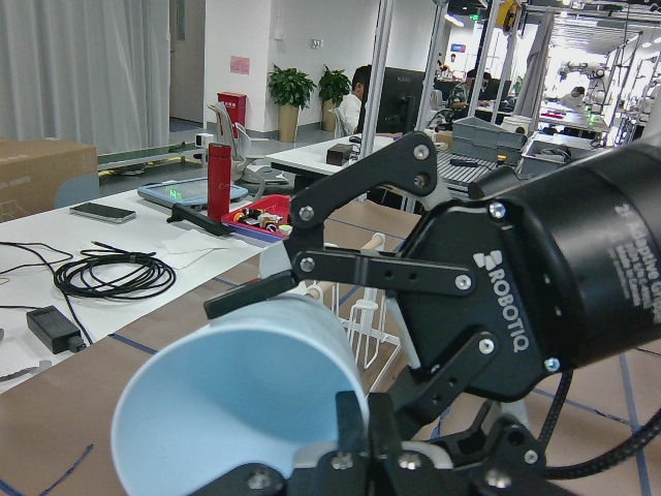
The spot at pixel (288,400) sits 21.2 centimeters from the camera.
The spot at pixel (437,218) sits 18.0 centimeters from the camera.
The spot at pixel (385,216) sits 139.9 centimeters from the camera.
The spot at pixel (477,441) sits 19.7 centimeters from the camera.
The spot at pixel (56,72) sits 352.0 centimeters from the camera.
The spot at pixel (508,369) sits 18.4 centimeters from the camera.
